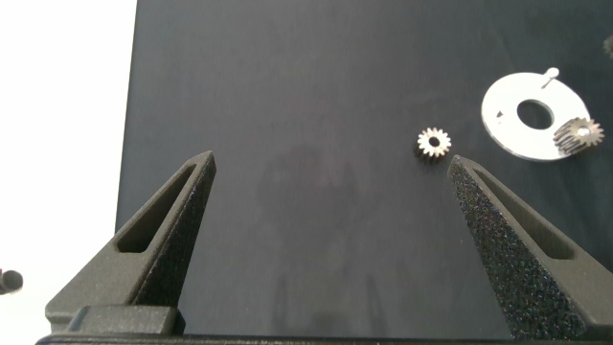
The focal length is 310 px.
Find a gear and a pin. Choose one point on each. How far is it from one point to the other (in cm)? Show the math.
Gear: at (579, 134), depth: about 38.4 cm
Pin: at (552, 73), depth: about 43.5 cm
Gap in the image plane: about 9.3 cm
Depth gap = 43.5 - 38.4 = 5.1 cm
Total distance = sqrt(gap in the image plane^2 + depth gap^2) = sqrt(9.3^2 + 5.1^2) = 10.6 cm
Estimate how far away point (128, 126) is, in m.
0.469
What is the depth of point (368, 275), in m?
0.375
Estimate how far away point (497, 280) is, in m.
0.093
